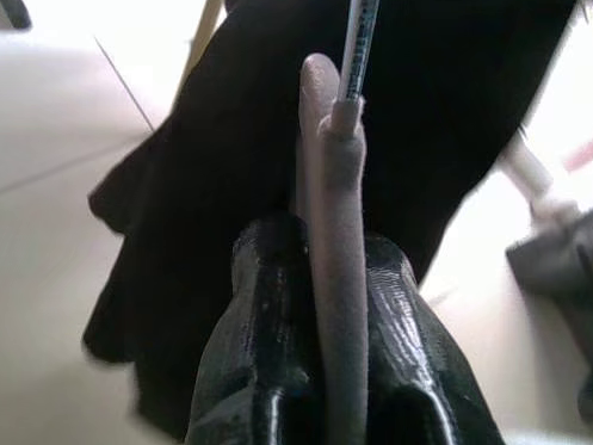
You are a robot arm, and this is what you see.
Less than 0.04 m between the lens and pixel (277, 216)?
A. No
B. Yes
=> A. No
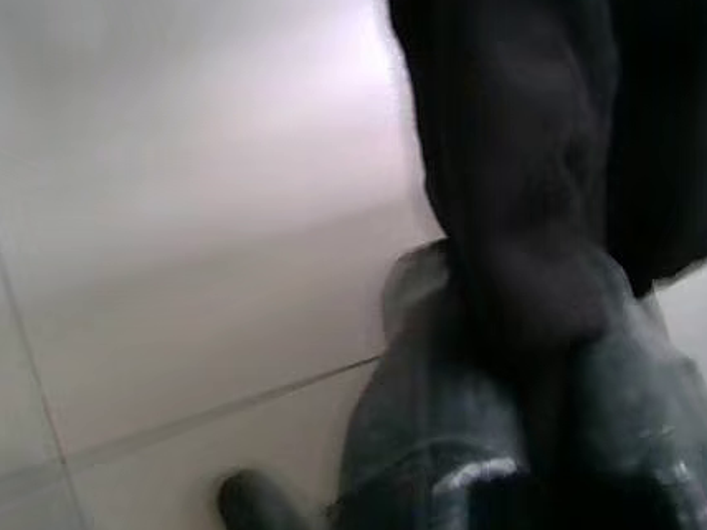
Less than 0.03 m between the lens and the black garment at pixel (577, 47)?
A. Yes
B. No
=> B. No
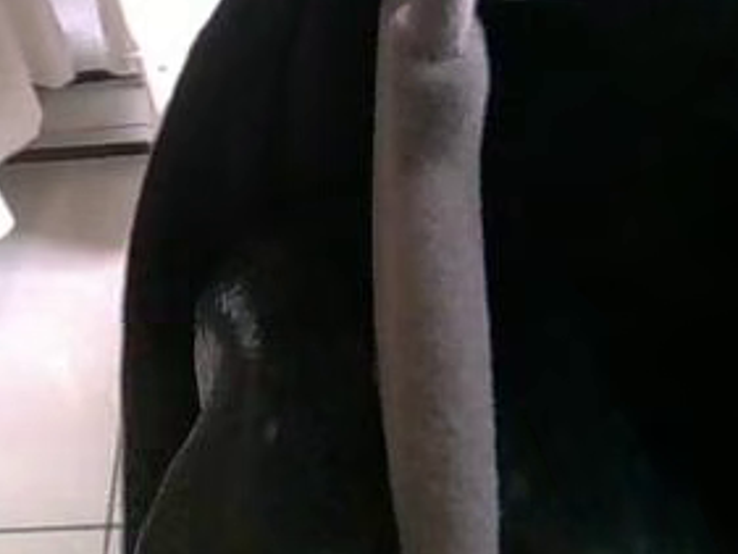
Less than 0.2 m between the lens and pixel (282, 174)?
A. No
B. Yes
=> B. Yes
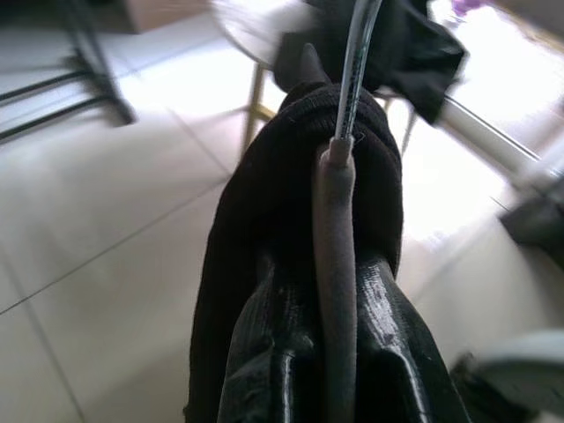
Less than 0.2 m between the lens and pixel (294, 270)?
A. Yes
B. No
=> A. Yes
